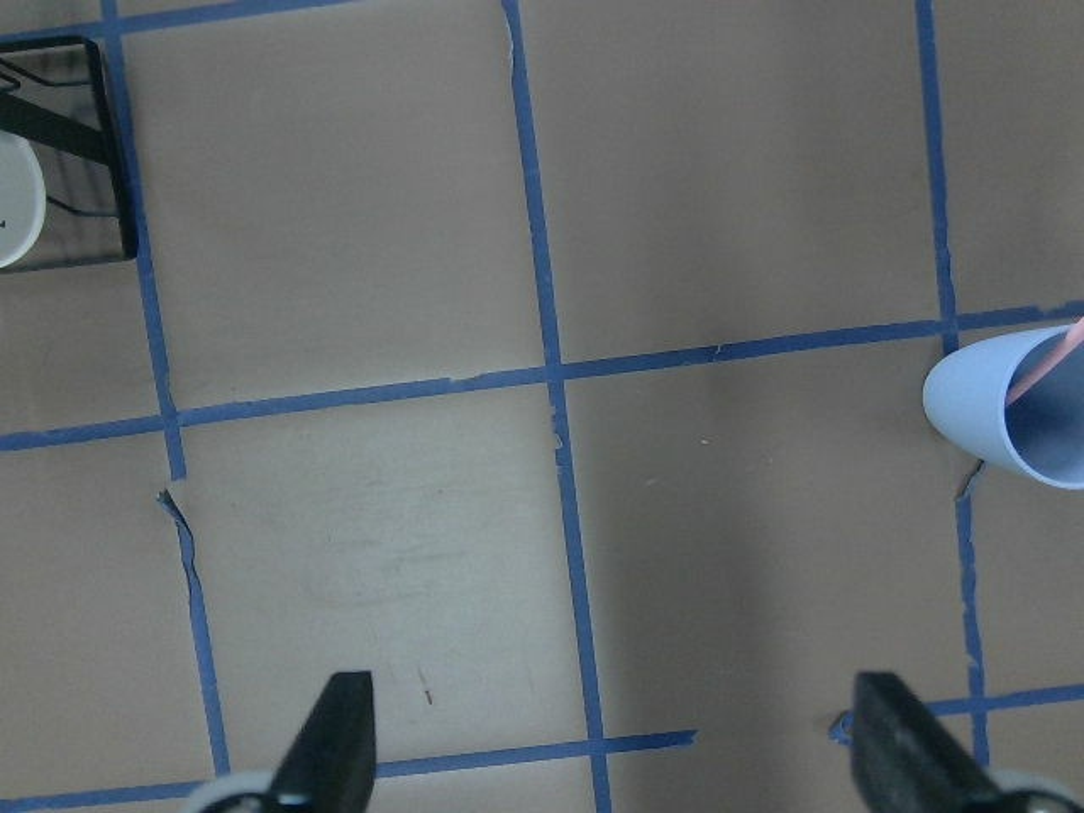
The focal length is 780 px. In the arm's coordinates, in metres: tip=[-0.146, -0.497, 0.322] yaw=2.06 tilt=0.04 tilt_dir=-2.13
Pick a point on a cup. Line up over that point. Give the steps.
Cup: pixel (1017, 409)
Going straight down, the gripper lands at: (579, 466)
Gap right in the image ~ 0.264 m
Gap up in the image ~ 0.033 m
Image right, in the arm's axes = (cos(yaw), sin(yaw)) = (cos(2.06), sin(2.06)) = (-0.470, 0.883)
Image up, in the arm's axes = (-sin(yaw), cos(yaw)) = (-0.883, -0.470)
Move = gap right * image right + gap up * image up = 0.264 * (-0.470, 0.883) + 0.033 * (-0.883, -0.470) = (-0.153, 0.218) m
Target = tip + move = (-0.146, -0.497) + (-0.153, 0.218) = (-0.299, -0.279) m
Length of the move = sqrt((-0.153)**2 + 0.218**2) = 0.266 m
Lined up already (within 0.02 m)? 0.266 >= 0.02, so no
